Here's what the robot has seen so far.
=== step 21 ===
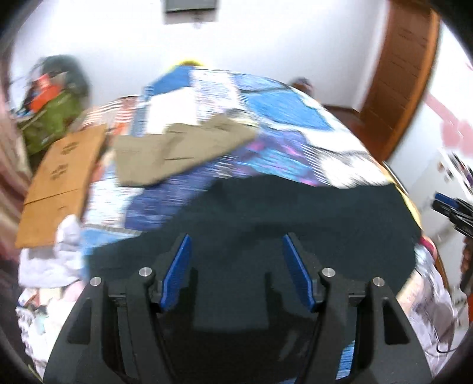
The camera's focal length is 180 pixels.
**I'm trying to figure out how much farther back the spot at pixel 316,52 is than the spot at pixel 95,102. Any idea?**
0.208m

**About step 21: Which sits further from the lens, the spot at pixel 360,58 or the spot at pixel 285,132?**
the spot at pixel 360,58

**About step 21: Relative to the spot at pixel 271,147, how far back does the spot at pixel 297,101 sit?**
0.204m

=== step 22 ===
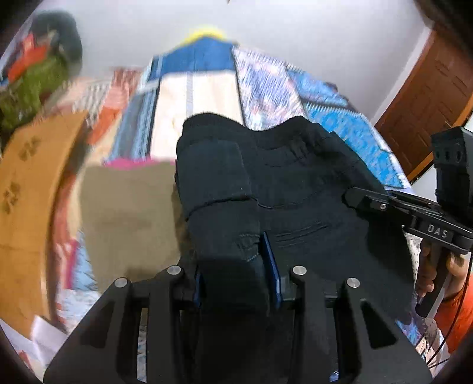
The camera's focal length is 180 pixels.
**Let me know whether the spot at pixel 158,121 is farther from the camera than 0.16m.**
yep

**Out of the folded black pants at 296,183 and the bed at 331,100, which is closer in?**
the folded black pants

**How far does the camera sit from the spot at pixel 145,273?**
0.134m

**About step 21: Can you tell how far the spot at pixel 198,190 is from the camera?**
0.288m

